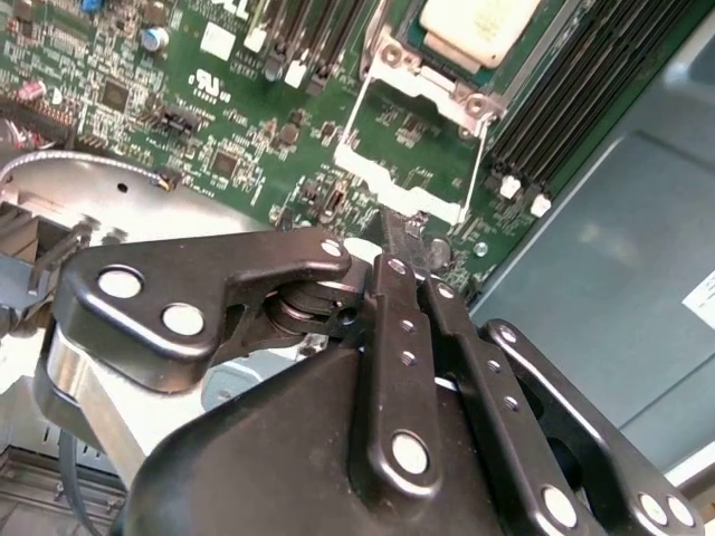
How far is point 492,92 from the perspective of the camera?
0.208 m

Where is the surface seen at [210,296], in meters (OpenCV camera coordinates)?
(-0.025, 0.005, 0.076)

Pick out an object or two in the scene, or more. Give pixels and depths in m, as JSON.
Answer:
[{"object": "cpu cover", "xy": [380, 180], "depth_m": 0.177}]

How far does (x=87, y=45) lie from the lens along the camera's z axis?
0.199 metres

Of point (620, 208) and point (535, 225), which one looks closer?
point (620, 208)

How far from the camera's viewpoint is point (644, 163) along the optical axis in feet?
0.634

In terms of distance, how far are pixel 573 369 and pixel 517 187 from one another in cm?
8.9

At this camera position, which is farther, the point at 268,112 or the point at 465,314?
the point at 268,112

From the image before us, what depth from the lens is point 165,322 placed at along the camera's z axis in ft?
0.218

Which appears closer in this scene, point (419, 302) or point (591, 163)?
point (419, 302)

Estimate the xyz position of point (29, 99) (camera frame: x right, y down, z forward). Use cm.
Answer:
(-15.1, -7.7, 20.2)

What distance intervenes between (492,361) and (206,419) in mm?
62

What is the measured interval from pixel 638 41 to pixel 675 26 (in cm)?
1.6

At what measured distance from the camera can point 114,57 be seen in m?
0.201

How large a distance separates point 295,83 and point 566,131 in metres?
0.134

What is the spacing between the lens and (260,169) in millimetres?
230

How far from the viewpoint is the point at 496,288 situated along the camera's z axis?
0.258m

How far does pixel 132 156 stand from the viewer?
22.6 centimetres
